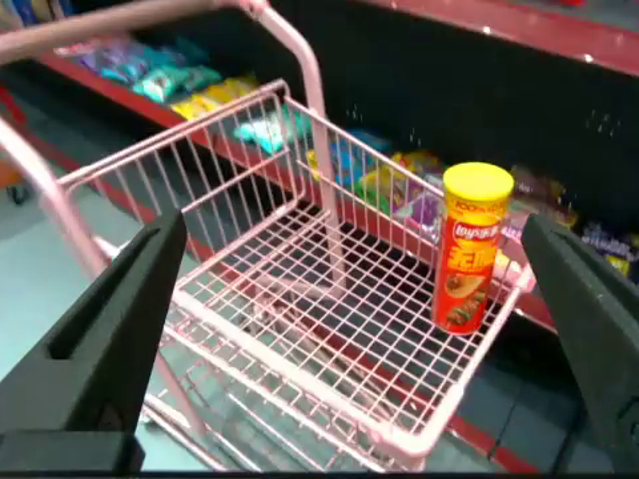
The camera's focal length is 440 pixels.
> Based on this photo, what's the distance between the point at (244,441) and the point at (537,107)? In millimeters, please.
Around 958 millimeters.
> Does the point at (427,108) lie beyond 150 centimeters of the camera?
No
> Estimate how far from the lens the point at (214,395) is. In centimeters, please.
106.0 centimeters, roughly.
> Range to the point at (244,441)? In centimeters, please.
That's 99.4 centimeters.
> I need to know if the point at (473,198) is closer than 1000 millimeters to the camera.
Yes
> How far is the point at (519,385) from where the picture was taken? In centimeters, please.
Close to 103.2 centimeters.
